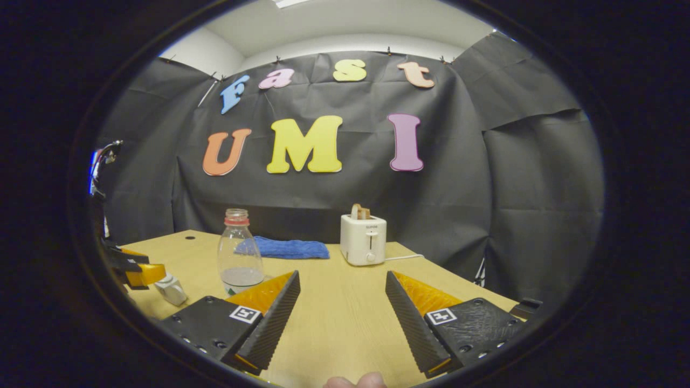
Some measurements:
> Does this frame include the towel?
yes
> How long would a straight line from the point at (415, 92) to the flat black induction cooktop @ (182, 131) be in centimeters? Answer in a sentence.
I'd need a view that shows the flat black induction cooktop, and this one doesn't.
